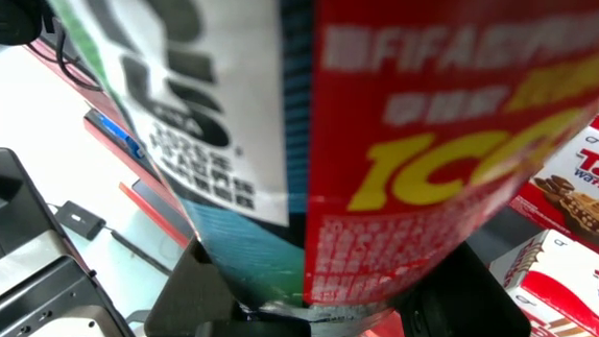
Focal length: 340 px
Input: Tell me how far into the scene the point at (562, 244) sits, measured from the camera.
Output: Maybe 6.7 in.
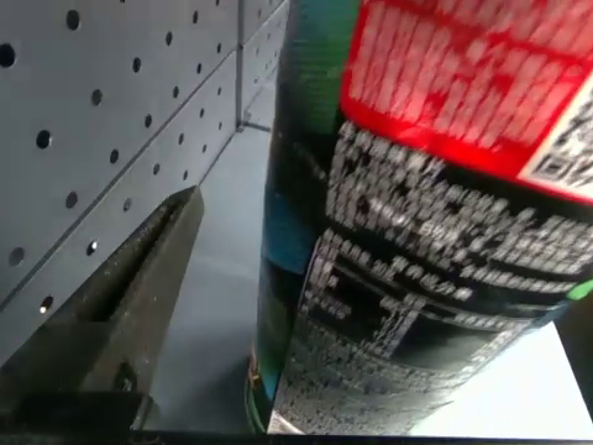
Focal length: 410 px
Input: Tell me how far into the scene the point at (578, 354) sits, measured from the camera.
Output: Maybe 3.5 in.
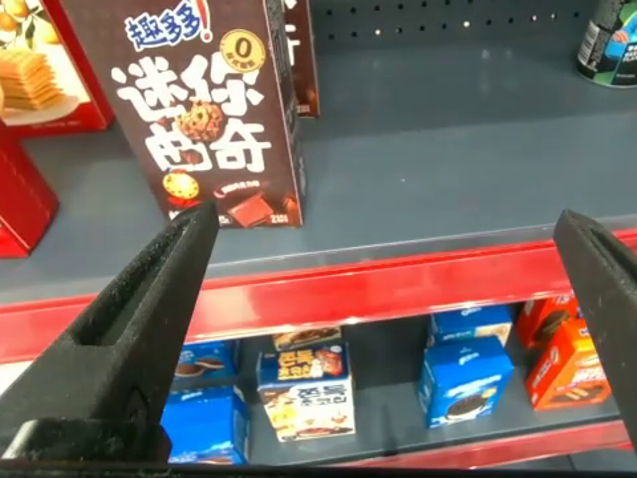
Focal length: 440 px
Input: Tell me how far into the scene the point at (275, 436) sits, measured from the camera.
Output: Maybe 23.0 in.
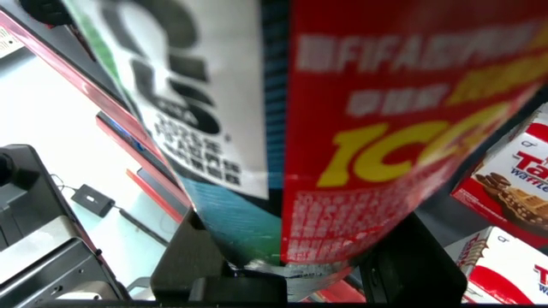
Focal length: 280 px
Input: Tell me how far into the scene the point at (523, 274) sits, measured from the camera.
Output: Maybe 5.7 in.
